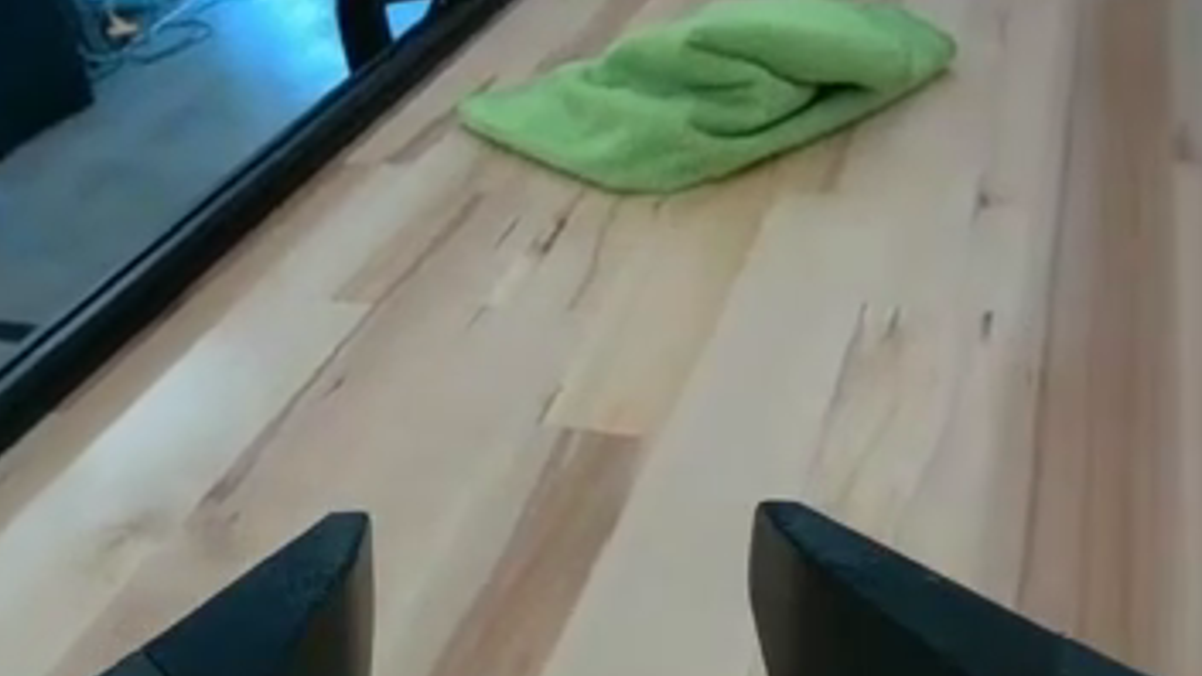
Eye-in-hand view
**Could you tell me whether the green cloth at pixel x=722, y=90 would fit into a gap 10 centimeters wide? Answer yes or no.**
yes

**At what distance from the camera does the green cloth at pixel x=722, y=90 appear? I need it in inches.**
The green cloth at pixel x=722, y=90 sits about 17.3 inches away.

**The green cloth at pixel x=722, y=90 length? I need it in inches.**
My estimate is 6.8 inches.

